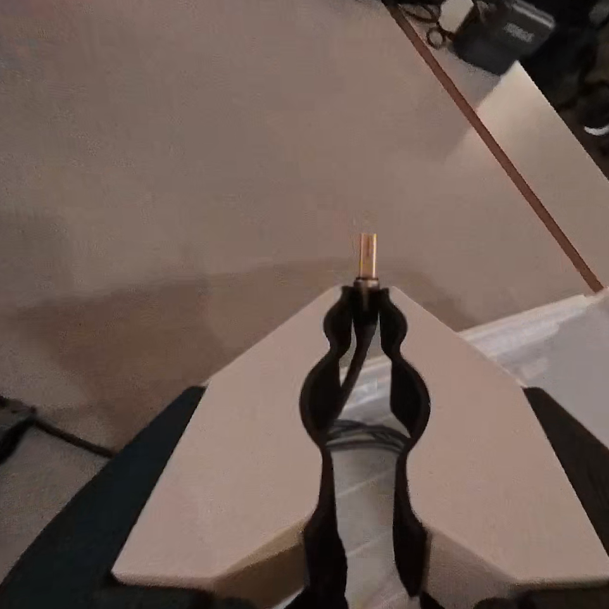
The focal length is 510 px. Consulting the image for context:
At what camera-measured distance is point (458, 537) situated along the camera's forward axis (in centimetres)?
6.5

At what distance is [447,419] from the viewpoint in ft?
0.278

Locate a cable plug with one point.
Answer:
[366, 255]

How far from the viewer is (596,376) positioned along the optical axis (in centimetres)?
36.6

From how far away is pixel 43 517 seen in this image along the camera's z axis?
0.874 feet

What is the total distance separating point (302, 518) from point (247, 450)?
0.055 feet

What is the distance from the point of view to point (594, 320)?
360mm

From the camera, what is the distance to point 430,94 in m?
0.564

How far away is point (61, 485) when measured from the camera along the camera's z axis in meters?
0.276

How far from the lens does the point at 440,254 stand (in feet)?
1.487

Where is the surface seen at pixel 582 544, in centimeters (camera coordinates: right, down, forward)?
(3.7, 3.2, 6.2)

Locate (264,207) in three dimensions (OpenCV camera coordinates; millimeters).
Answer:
(-27, -74, 408)

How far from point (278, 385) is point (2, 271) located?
0.917 feet

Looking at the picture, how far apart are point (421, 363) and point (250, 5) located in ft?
1.694
